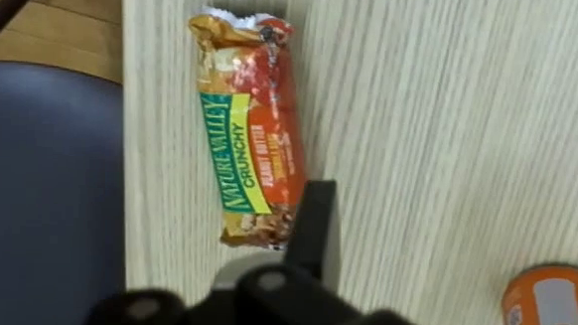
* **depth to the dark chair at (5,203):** 30.7 in
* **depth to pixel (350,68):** 13.2 in
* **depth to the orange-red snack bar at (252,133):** 13.1 in
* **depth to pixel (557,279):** 14.5 in
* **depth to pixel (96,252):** 31.1 in
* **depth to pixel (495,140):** 13.5 in
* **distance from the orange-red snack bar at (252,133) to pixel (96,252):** 19.7 in
